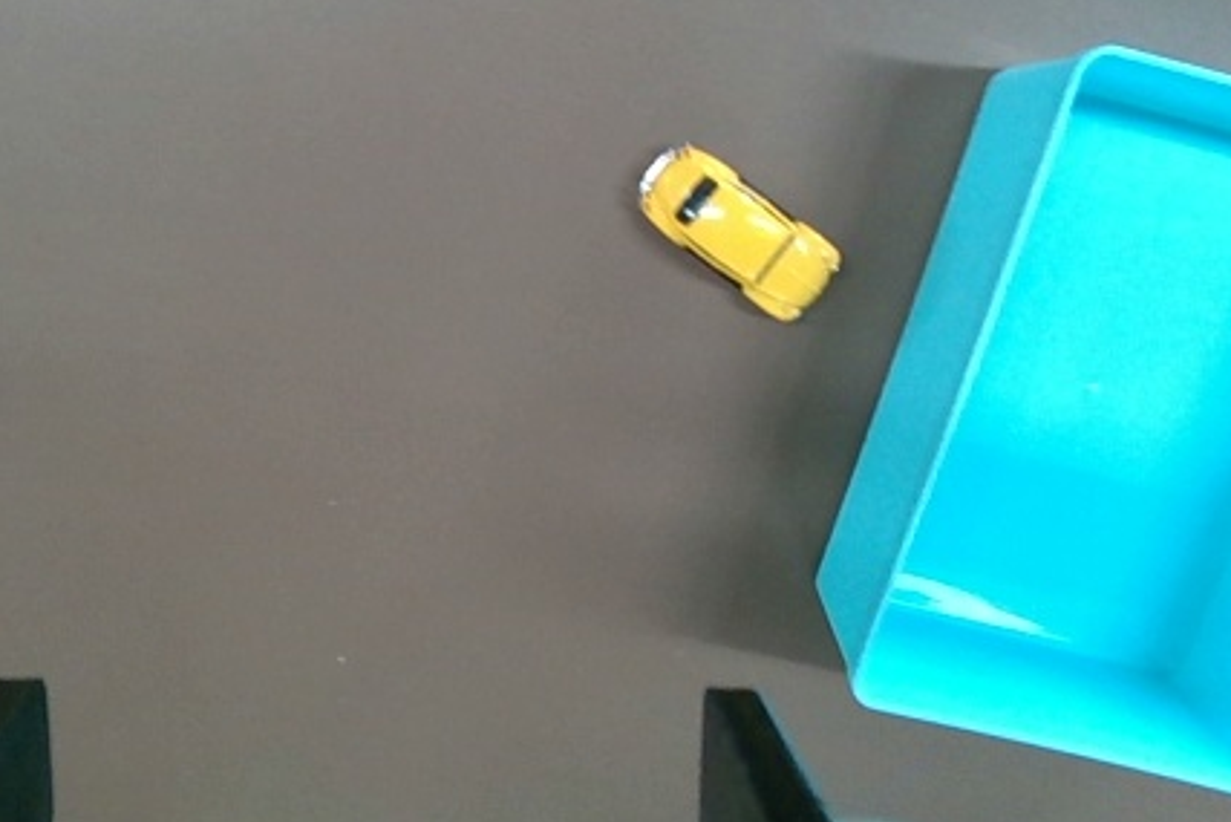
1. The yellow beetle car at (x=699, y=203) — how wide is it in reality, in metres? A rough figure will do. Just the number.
0.04
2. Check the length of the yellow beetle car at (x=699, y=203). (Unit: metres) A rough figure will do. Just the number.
0.11
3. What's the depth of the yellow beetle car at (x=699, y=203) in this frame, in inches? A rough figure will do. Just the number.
22
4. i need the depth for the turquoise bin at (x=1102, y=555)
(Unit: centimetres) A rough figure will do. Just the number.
62
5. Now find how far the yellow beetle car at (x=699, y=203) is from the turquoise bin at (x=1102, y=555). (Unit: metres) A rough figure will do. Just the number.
0.31
